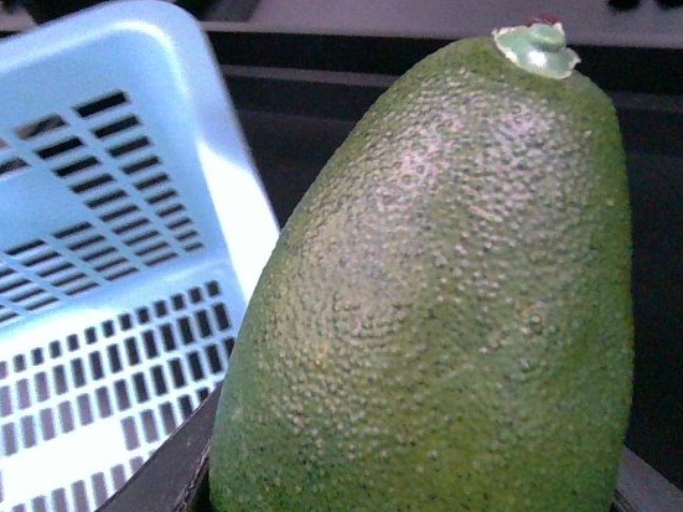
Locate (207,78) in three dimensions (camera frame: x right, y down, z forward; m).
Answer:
(-0.053, -0.070, 0.198)

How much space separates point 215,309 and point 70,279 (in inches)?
3.92

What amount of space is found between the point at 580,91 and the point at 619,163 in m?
0.01

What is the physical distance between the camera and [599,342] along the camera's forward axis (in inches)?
2.36

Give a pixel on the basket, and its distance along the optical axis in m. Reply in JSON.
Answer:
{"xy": [94, 159], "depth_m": 0.266}

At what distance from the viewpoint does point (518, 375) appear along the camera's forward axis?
5.6 centimetres

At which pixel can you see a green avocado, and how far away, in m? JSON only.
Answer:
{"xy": [435, 332], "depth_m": 0.057}

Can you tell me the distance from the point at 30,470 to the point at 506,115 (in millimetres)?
373

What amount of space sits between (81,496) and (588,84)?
14.10 inches

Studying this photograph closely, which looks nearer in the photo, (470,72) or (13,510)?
(470,72)

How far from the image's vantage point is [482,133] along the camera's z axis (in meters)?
0.06

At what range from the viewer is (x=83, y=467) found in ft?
1.03

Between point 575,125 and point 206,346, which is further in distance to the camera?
point 206,346

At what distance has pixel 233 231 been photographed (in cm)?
17.0

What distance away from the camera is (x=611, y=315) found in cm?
6.1

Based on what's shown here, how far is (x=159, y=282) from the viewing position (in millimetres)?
356

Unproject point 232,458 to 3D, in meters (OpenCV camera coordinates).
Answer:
(-0.014, 0.027, 0.064)

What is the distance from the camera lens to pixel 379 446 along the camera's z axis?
55mm

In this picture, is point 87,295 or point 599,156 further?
point 87,295
